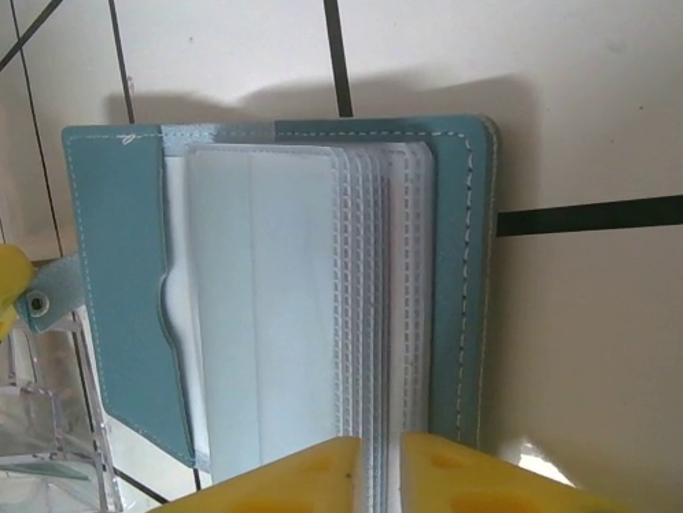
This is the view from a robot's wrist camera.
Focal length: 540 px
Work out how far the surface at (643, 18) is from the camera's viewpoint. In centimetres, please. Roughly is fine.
7 centimetres
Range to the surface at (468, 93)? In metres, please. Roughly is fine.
0.09 metres
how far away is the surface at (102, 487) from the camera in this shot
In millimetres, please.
261 millimetres
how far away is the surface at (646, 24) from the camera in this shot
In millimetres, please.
69 millimetres
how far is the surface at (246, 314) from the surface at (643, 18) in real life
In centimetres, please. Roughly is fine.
9 centimetres
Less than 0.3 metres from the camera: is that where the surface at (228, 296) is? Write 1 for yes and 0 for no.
1
